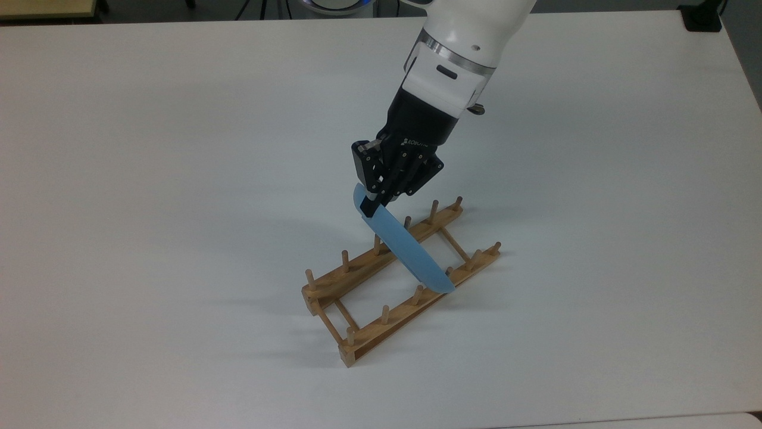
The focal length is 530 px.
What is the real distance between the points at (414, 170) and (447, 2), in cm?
19.1
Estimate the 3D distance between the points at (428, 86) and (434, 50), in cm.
5.0
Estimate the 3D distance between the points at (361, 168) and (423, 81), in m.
0.144
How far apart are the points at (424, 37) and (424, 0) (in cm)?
3.8
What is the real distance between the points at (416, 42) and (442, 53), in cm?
4.3
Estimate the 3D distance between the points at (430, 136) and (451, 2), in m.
0.135
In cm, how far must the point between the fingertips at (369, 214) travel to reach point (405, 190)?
5.4
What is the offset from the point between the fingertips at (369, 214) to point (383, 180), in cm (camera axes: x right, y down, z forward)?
1.8, -3.9, -4.7
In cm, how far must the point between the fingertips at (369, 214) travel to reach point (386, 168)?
7.0
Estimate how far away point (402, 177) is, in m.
0.626
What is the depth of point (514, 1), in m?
0.492
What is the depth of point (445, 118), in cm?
56.2
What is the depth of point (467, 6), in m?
0.498
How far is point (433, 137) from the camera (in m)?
0.571
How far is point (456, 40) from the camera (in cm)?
51.1
